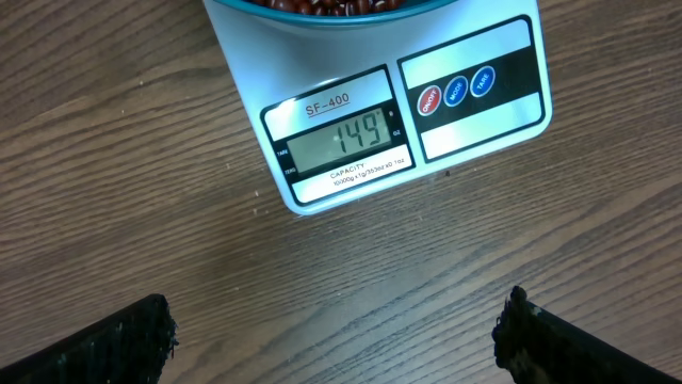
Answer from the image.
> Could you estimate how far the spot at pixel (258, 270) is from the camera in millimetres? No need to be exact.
213 millimeters or so.
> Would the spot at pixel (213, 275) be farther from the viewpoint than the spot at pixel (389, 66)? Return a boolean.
true
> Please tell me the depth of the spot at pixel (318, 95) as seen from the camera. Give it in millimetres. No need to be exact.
About 174 millimeters from the camera.
